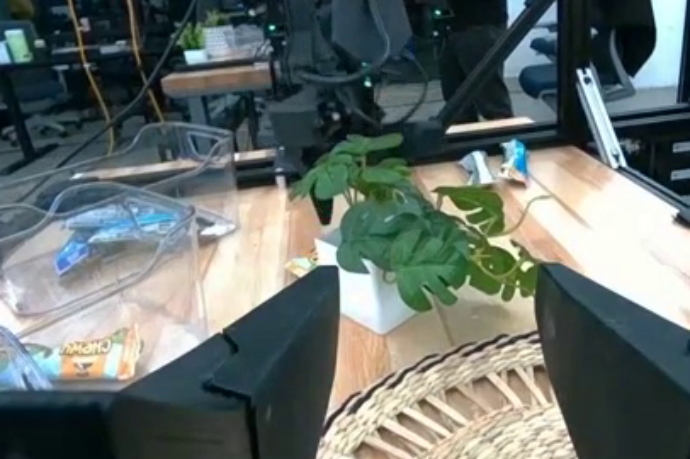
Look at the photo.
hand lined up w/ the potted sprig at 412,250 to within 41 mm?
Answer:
no
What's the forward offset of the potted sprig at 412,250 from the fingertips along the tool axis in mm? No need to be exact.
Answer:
205 mm
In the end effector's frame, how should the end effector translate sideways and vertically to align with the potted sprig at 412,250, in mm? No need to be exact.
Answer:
1 mm to the right / 89 mm down
